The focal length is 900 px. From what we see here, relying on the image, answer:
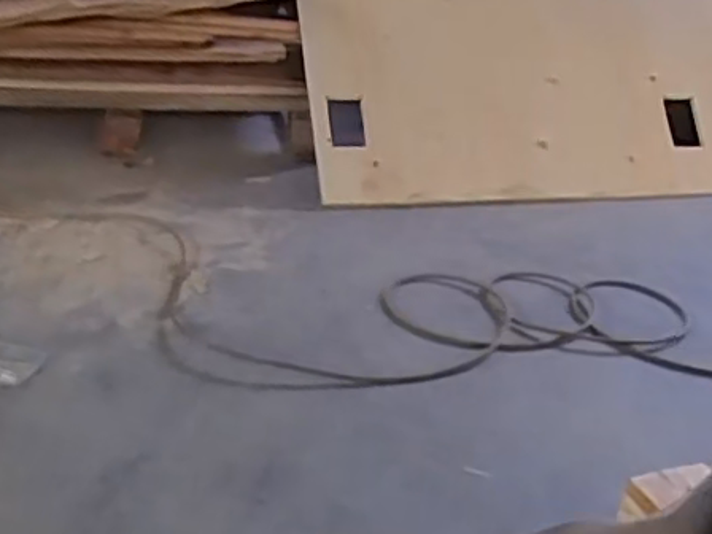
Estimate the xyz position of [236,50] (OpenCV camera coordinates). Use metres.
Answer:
(-0.281, -0.508, 2.105)

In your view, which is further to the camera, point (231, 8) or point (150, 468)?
point (231, 8)

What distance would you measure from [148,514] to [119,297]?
597mm

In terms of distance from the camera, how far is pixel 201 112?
2247 mm

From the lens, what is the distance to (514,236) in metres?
2.010

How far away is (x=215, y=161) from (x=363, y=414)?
117.8 cm

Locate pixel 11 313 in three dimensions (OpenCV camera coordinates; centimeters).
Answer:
(-57.6, 7.9, 151.3)

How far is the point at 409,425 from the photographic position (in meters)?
1.317

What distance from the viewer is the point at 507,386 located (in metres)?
1.445

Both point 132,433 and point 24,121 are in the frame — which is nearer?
point 132,433

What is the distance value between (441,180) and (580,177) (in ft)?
1.272

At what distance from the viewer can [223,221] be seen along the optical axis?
1.936m

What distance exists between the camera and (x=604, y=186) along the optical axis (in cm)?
230.1

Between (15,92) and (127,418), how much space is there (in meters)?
1.154

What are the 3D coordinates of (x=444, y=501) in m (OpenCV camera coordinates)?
(0.116, 0.308, 1.176)

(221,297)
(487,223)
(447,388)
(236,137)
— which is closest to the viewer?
(447,388)

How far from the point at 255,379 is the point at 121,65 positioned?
3.358 feet

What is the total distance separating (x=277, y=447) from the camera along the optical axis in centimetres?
121.3

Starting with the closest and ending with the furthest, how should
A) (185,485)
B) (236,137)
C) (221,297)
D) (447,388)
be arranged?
(185,485)
(447,388)
(221,297)
(236,137)

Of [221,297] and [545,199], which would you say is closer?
[221,297]

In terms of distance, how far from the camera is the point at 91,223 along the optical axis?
5.940 ft

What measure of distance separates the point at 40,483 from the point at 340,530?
38.4cm

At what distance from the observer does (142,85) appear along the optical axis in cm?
214.8
